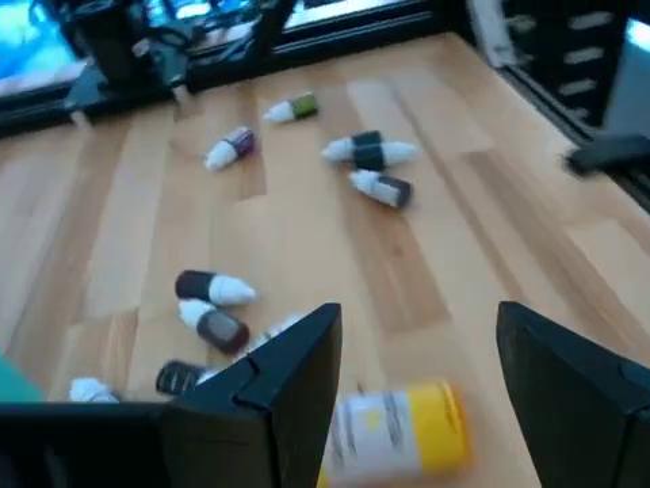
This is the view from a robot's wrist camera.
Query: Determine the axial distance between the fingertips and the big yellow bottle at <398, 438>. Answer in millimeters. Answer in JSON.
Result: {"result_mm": 35}
